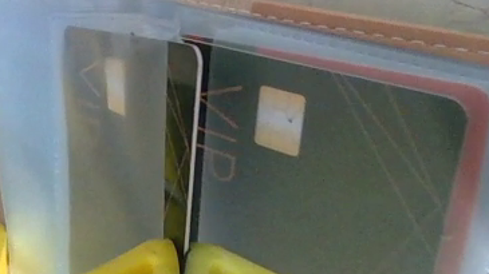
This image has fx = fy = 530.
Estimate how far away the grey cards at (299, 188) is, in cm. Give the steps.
Real size ≈ 4.9 cm
Edges: (204, 165), (443, 224)
Size in the image = √((443 - 204)² + (224 - 165)²) = 246 px
Depth = focal length × real size / size in the image = 530 × 4.9 / 246 = 10.6 cm
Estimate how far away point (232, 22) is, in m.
0.111
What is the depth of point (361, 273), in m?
0.101
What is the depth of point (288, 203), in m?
0.109
